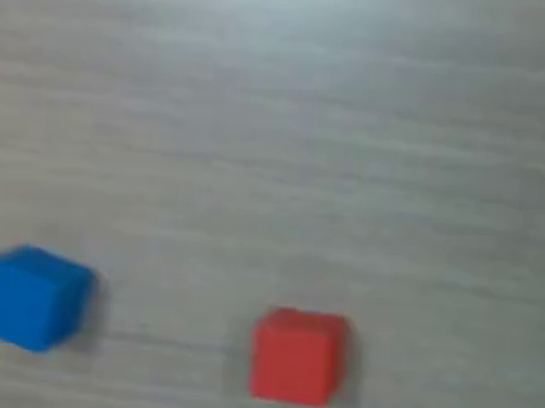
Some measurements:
The vector from the blue cube at column 34, row 297 to the red cube at column 300, row 357 has a length of 8.9 cm.
